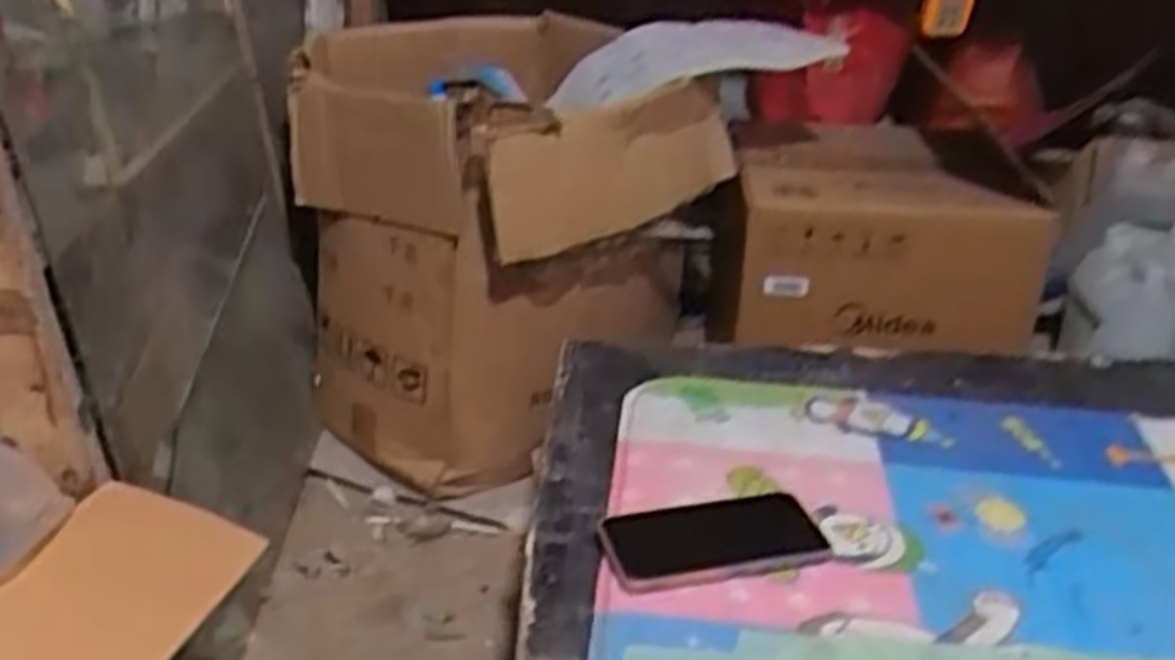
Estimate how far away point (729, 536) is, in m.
0.783
